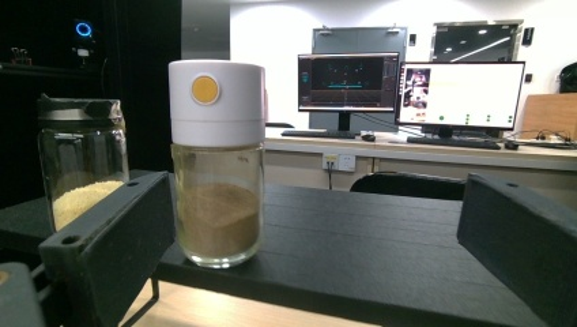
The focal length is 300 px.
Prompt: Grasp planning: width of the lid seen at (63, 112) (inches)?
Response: roughly 0.8 inches

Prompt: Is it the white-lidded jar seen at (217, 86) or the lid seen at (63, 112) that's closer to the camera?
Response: Looks like the white-lidded jar.

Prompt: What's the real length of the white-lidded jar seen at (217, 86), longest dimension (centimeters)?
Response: Somewhere around 12.7 centimeters.

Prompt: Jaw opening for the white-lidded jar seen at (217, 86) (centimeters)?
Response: Around 5.2 centimeters across.

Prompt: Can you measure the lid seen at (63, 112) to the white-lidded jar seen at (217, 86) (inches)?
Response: Estimated: 5.1 inches.

